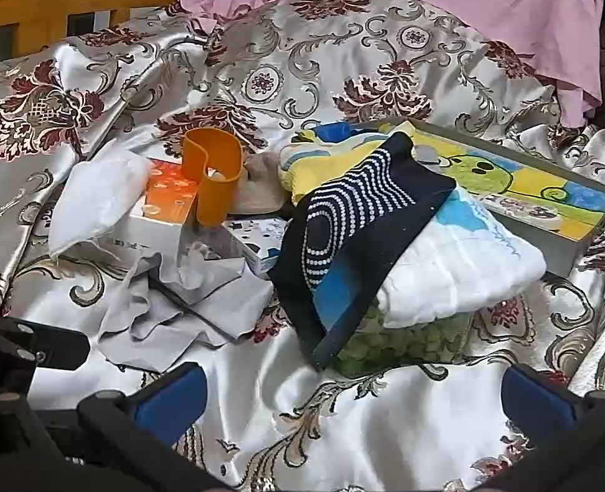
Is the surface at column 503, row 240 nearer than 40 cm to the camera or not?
Yep
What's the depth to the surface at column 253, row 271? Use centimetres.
About 33.8 cm from the camera.
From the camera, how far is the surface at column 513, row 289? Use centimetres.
Somewhere near 24.4 cm.
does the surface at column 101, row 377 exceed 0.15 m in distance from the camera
Yep
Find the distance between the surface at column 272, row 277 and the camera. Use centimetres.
Its depth is about 32.7 cm.
